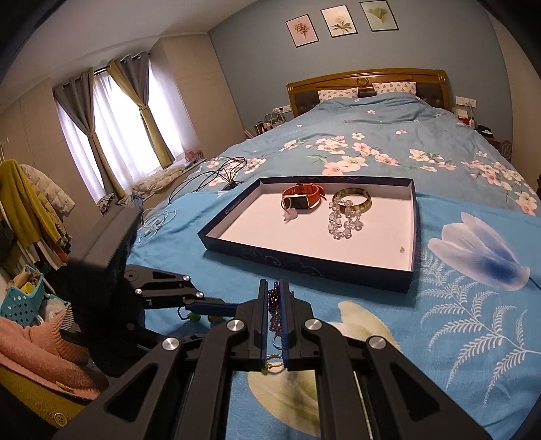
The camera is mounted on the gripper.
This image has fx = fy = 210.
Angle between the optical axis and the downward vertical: 59 deg
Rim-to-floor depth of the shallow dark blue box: 3 centimetres
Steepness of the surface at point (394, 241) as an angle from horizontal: 1 deg
